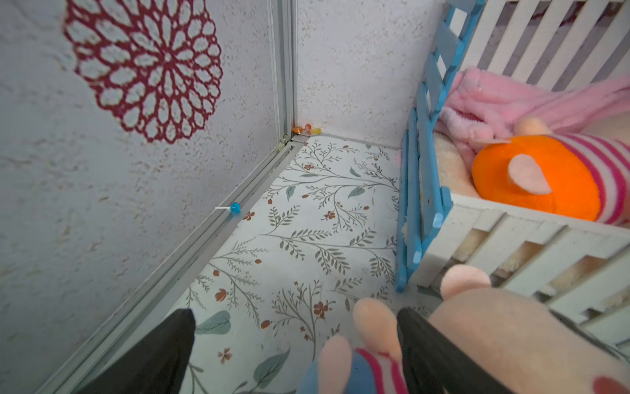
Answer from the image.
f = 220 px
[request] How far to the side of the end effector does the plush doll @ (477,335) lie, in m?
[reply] right by 0.082 meters
